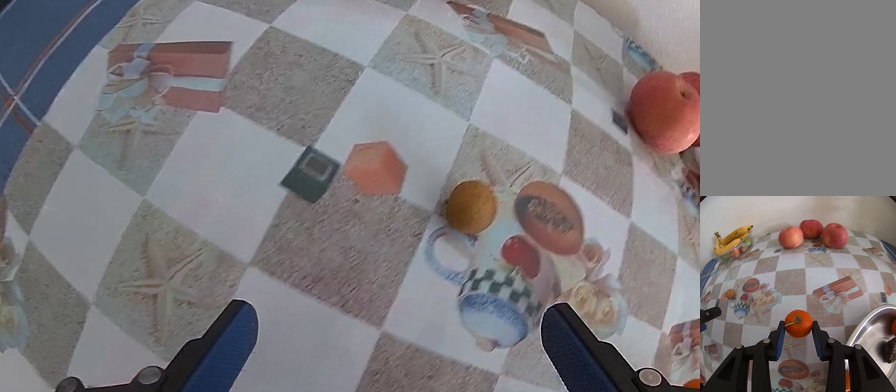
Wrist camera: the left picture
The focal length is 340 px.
Input: How wide must the gripper open to fit around the small brown round fruit @ (470, 206)?
Output: Around 2.4 centimeters, I'd say.
